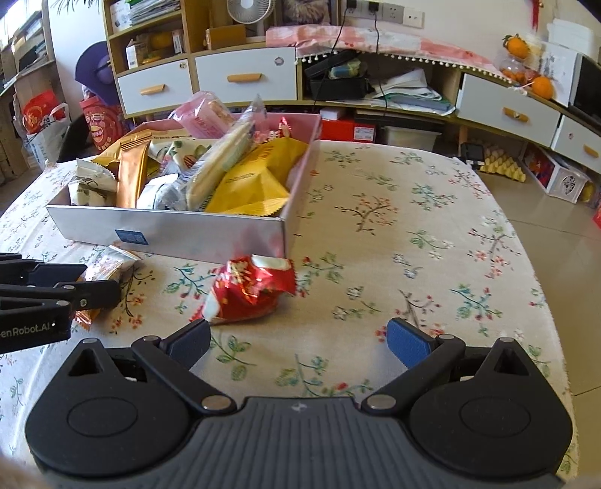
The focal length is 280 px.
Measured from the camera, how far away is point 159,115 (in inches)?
39.63

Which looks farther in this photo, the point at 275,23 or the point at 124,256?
the point at 275,23

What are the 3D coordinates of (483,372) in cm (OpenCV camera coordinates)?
(5.2, 3.2, 6.1)

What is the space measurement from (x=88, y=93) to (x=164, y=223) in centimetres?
143.6

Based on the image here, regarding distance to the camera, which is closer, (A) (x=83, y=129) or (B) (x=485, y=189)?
(B) (x=485, y=189)

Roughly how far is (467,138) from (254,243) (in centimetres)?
108.2

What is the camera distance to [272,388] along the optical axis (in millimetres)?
137

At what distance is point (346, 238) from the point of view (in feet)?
0.704

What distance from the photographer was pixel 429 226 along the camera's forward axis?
22.3 centimetres

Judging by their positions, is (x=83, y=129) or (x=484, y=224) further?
(x=83, y=129)

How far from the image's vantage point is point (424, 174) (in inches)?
11.17

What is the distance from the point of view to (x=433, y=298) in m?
0.173

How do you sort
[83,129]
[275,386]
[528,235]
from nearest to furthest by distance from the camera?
[275,386] → [528,235] → [83,129]

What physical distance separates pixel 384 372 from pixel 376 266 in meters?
0.078

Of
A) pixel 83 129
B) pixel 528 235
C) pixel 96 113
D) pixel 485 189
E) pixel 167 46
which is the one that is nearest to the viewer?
pixel 485 189

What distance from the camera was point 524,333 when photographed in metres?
0.146

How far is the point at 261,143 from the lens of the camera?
0.238m

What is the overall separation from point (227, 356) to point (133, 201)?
0.164 metres

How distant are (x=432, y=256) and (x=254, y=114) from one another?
7.25 inches

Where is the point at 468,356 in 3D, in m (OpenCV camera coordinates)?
(0.058, 0.034, 0.077)

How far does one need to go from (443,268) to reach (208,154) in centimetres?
20.0

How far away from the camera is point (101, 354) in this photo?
6.6 centimetres

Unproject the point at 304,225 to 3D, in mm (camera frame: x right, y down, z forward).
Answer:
(5, -24, 226)
